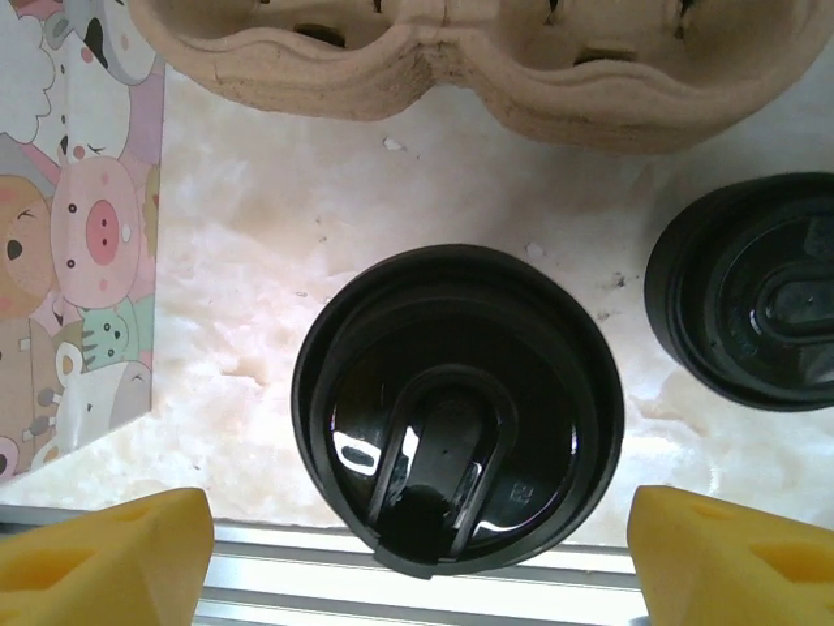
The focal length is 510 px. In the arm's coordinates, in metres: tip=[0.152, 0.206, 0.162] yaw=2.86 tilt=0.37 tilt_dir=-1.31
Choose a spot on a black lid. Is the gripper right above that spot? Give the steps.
Black lid: at (459, 397)
Going straight down, the gripper lands at: (443, 451)
Error right in the picture ~ 0.003 m
Error up in the picture ~ 0.013 m
Picture right, in the arm's axes = (cos(yaw), sin(yaw)) = (cos(2.86), sin(2.86)) = (-0.961, 0.278)
Picture up, in the arm's axes = (-sin(yaw), cos(yaw)) = (-0.278, -0.961)
Move = error right * picture right + error up * picture up = 0.003 * (-0.961, 0.278) + 0.013 * (-0.278, -0.961) = (-0.006, -0.012) m
New position = tip + move = (0.152, 0.206) + (-0.006, -0.012) = (0.146, 0.194) m
Distance to move = sqrt((-0.006)**2 + (-0.012)**2) = 0.013 m
Lined up (within 0.02 m)? 0.013 < 0.02, so yes
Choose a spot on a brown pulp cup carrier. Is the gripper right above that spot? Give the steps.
Brown pulp cup carrier: at (609, 74)
Going straight down, the gripper lands at: (443, 451)
Error right in the picture ~ 0.041 m
Error up in the picture ~ 0.097 m
Picture right, in the arm's axes = (cos(yaw), sin(yaw)) = (cos(2.86), sin(2.86)) = (-0.961, 0.278)
Picture up, in the arm's axes = (-sin(yaw), cos(yaw)) = (-0.278, -0.961)
Move = error right * picture right + error up * picture up = 0.041 * (-0.961, 0.278) + 0.097 * (-0.278, -0.961) = (-0.066, -0.082) m
New position = tip + move = (0.152, 0.206) + (-0.066, -0.082) = (0.086, 0.124) m
Distance to move = sqrt((-0.066)**2 + (-0.082)**2) = 0.105 m
Lined up (within 0.02 m)? 0.105 >= 0.02, so no
